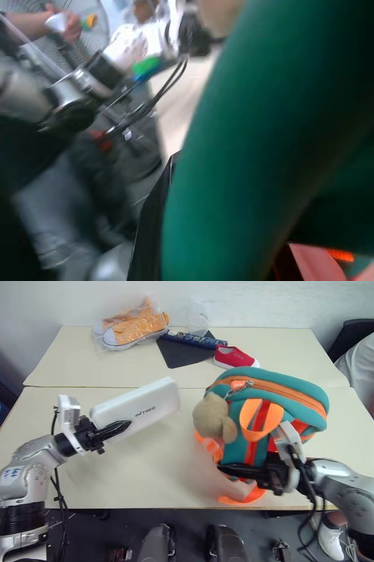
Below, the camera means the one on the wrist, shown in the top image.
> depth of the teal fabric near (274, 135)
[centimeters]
Approximately 5.5 cm.
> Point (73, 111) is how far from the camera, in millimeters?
Approximately 360 mm.
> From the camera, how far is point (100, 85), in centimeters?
Approximately 37.8 cm.
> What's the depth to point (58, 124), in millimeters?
Approximately 359 mm.
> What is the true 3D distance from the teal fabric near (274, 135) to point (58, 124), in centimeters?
Approximately 37.5 cm.
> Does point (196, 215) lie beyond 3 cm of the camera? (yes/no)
Yes.
